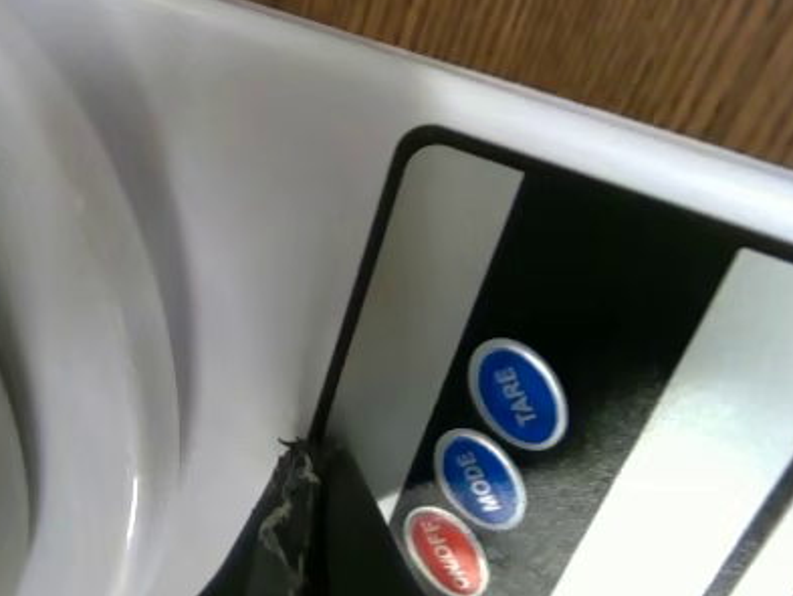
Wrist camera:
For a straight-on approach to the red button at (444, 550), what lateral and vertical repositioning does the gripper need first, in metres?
0.017 to the right / 0.007 down
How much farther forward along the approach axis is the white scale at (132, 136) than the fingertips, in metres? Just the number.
0.025
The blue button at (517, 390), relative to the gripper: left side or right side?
right
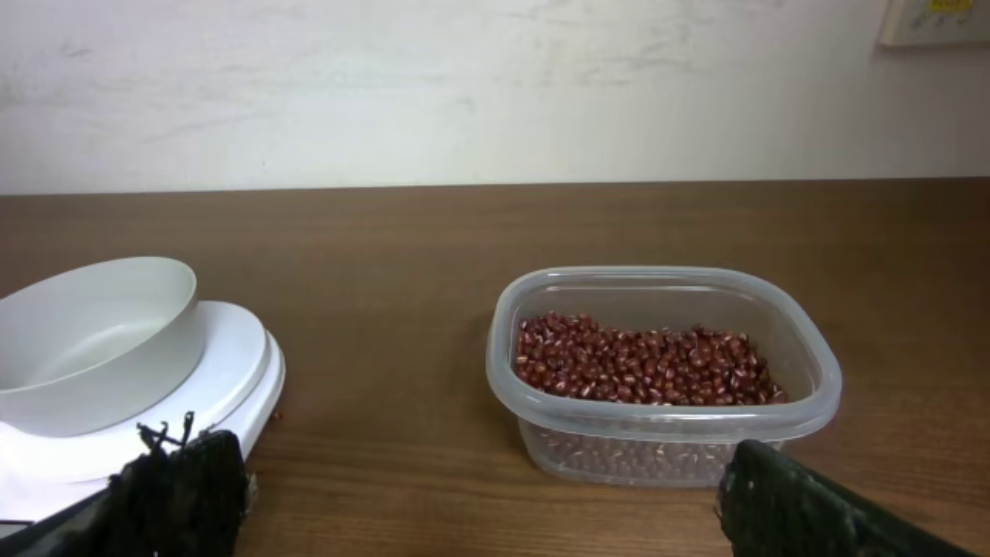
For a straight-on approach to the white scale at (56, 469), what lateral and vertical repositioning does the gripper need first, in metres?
0.217 to the left / 0.119 down
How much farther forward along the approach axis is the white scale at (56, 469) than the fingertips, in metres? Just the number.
0.112
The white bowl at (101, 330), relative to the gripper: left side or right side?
left
